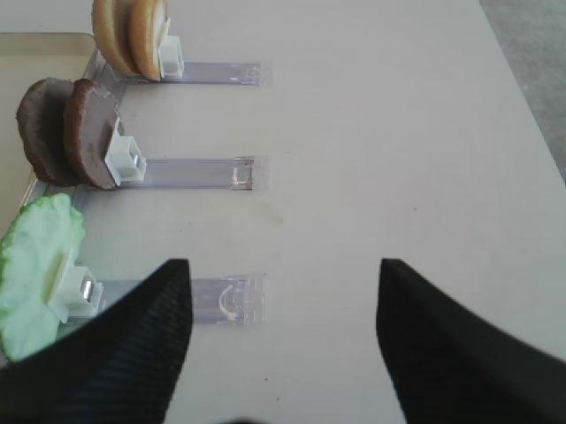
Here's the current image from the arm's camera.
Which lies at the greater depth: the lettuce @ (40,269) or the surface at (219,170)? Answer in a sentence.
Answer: The surface at (219,170) is the farther one.
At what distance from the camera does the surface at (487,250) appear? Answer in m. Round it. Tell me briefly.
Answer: Estimated at 0.36 m.
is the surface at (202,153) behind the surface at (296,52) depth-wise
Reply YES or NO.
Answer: NO.
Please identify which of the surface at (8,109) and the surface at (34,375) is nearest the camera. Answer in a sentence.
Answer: That would be the surface at (34,375).
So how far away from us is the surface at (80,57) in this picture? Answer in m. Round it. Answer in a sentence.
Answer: Its depth is about 0.51 m.
